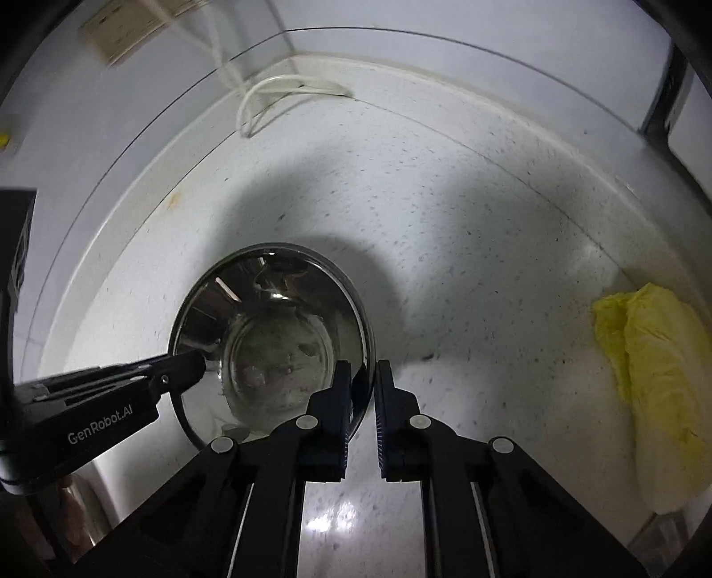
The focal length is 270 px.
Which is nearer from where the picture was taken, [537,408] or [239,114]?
[537,408]

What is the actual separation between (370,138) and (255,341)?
0.810ft

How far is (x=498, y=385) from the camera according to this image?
0.544ft

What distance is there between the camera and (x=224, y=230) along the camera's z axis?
26.6cm

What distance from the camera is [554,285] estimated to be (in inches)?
6.94

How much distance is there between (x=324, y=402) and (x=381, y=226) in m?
0.171

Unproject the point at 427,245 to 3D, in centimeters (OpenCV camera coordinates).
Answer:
(5.8, -4.5, 21.3)

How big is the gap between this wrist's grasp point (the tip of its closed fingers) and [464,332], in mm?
95

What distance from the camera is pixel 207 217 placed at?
0.926 feet

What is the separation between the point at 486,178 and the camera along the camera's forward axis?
22.2cm

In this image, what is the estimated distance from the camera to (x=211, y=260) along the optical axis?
0.256 meters

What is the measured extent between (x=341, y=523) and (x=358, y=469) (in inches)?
2.04

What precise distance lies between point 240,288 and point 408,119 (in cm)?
27.4

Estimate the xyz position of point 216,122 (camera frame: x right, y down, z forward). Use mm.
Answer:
(-211, -273, 310)

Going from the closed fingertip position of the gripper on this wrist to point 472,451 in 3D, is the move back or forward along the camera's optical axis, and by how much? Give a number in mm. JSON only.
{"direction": "back", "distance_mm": 64}

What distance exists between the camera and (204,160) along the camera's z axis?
0.335m

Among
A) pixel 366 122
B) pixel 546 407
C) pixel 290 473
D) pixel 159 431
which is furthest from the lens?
pixel 366 122

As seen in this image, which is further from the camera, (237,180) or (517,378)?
(237,180)

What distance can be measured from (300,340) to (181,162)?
1.172 feet

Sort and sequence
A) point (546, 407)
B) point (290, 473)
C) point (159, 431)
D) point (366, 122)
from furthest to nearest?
point (366, 122) > point (159, 431) > point (546, 407) > point (290, 473)

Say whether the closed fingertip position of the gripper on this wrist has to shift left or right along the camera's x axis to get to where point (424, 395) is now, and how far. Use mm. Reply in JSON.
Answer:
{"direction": "right", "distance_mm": 47}

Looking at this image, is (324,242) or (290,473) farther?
(324,242)

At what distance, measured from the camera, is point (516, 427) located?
0.153 m

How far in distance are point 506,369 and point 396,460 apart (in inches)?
5.44

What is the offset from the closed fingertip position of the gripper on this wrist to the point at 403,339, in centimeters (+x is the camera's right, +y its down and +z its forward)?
(3.3, -0.9, 6.3)

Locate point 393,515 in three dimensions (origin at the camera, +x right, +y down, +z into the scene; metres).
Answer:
(0.028, 0.155, 0.152)

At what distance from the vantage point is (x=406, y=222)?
0.223 metres
